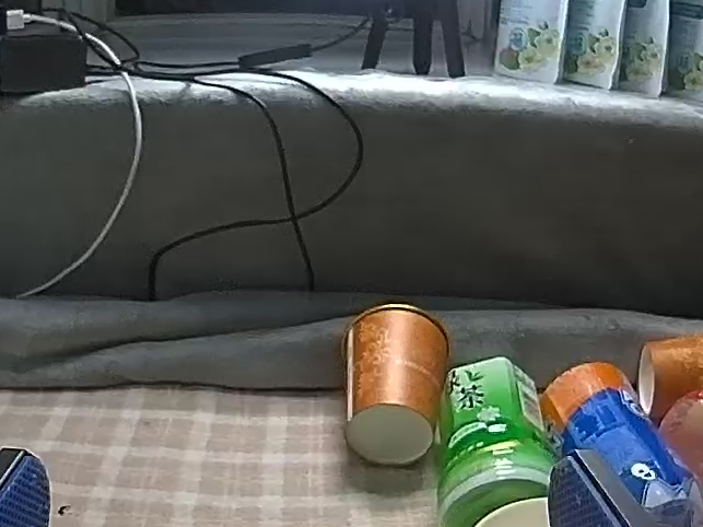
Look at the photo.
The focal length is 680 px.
If the blue bottle @ <618, 437> and the green bottle @ <493, 437> swapped places, which one would move rightward in the picture, the blue bottle @ <618, 437> or the green bottle @ <493, 437>?
the green bottle

If the orange cup @ <391, 385> were nudged slightly to the right from the camera's view, would the orange cup @ <391, 385> and the blue bottle @ <618, 437> end up further apart or closer together?
closer together

Which way should I slide the crop box to centre the green bottle @ <493, 437>, right or left?
right

